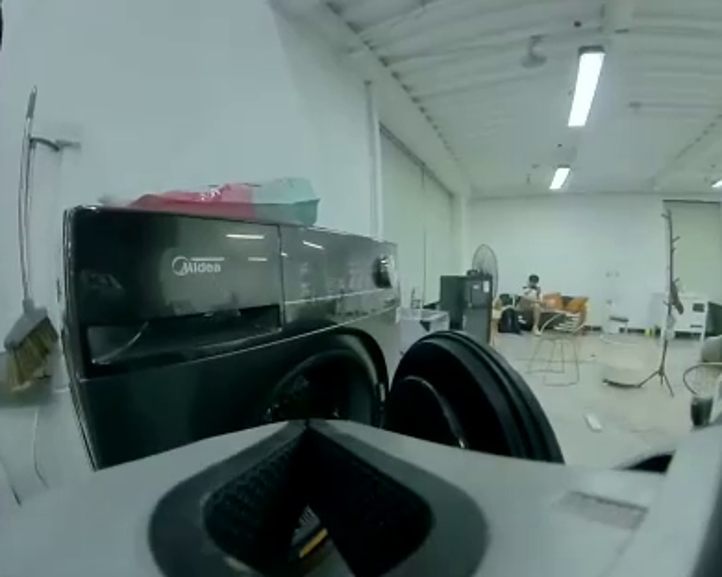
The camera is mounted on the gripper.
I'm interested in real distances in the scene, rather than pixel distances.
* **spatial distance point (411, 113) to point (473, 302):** 202 centimeters.
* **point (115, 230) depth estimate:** 15 centimeters.
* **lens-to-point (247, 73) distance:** 103 centimeters.
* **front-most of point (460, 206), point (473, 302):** Point (473, 302).
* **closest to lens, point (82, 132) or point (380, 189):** Point (82, 132).
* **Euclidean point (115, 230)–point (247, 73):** 135 centimeters.
